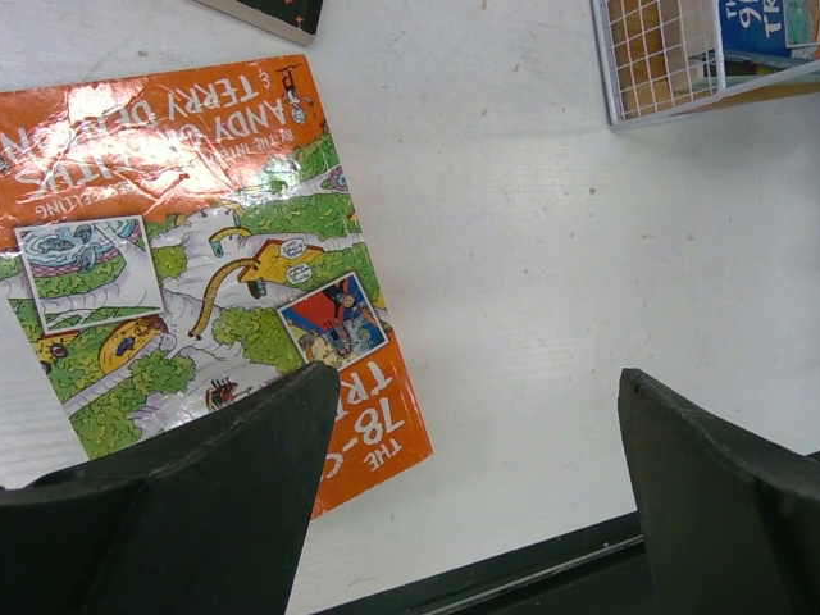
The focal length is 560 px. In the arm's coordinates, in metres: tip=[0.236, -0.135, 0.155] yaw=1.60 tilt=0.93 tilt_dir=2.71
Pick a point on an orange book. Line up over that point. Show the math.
Orange book: pixel (151, 192)
Where the gripper would land: (347, 331)
Offset right in the image ≈ -0.075 m
Offset up in the image ≈ 0.057 m
Image right, in the arm's axes = (cos(yaw), sin(yaw)) = (cos(1.60), sin(1.60)) = (-0.029, 1.000)
Image up, in the arm's axes = (-sin(yaw), cos(yaw)) = (-1.000, -0.029)
Move = offset right × image right + offset up × image up = -0.075 × (-0.029, 1.000) + 0.057 × (-1.000, -0.029) = (-0.055, -0.077) m
Goal = tip + move = (0.236, -0.135) + (-0.055, -0.077) = (0.181, -0.212) m
Distance to move = √((-0.055)² + (-0.077)²) = 0.095 m
Lined up before the move (within 0.02 m)? 0.095 ≥ 0.02, so no
